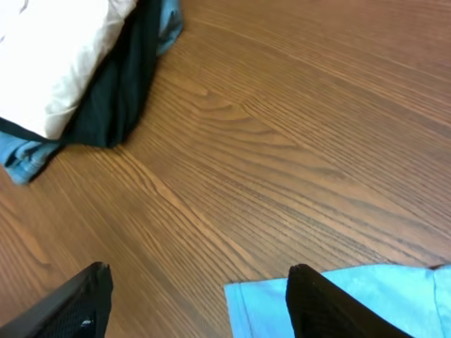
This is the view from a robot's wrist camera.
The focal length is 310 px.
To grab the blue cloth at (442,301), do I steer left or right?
Right
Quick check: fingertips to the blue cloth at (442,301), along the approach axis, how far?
0.100 meters
